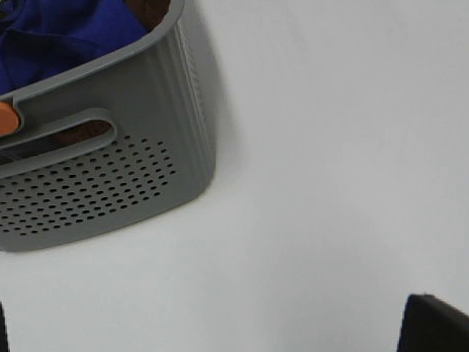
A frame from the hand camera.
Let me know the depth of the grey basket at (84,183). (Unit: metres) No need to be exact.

0.39 meters from the camera.

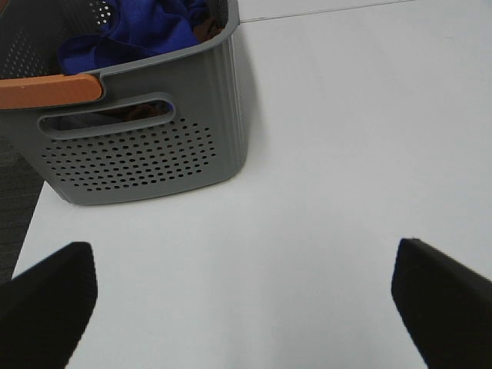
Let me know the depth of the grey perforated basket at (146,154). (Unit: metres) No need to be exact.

0.39 meters from the camera.

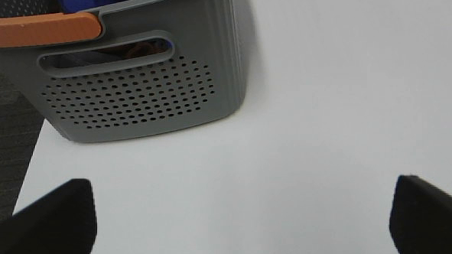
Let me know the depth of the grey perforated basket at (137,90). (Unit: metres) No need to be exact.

0.38 meters from the camera.

